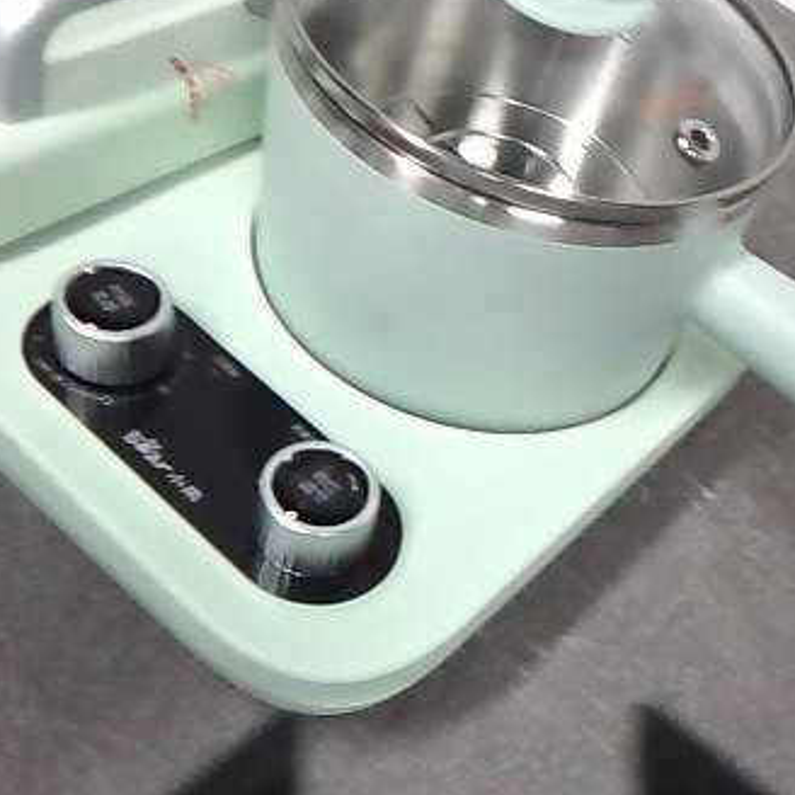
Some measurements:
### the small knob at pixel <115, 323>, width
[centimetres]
3.3 centimetres

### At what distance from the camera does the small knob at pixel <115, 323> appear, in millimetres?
308 millimetres

